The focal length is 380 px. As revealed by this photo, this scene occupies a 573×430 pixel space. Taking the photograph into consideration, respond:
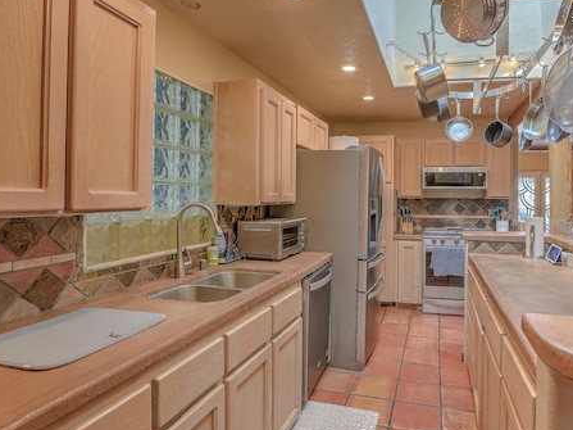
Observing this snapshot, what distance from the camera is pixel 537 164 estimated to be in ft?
24.8

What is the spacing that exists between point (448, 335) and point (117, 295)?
3.06 m

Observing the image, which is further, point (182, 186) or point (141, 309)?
point (182, 186)

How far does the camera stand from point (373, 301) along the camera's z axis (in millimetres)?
3225

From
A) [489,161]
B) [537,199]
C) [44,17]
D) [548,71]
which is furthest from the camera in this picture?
[537,199]

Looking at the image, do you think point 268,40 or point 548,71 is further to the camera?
point 268,40

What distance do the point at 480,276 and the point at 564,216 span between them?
1.52 meters

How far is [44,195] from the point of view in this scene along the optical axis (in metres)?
1.22

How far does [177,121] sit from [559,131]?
2184mm

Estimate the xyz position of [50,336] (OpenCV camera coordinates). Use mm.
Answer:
(-715, 371, 1302)

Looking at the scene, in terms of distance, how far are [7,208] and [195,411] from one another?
2.77 ft

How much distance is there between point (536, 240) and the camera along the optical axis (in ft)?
8.36

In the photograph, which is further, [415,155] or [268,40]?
[415,155]

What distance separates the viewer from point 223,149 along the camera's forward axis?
2605 mm

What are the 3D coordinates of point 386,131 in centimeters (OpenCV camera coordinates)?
(139, -115, 505)

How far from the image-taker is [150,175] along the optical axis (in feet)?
5.42

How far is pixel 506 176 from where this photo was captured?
4.34m

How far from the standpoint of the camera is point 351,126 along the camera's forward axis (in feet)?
17.1

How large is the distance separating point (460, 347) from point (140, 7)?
3449mm

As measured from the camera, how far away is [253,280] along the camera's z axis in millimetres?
2301

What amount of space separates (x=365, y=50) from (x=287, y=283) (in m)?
1.70

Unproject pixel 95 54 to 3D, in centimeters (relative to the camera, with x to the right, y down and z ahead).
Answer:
(-64, -55, 136)

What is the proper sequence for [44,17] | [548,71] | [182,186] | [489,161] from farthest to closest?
[489,161], [182,186], [548,71], [44,17]
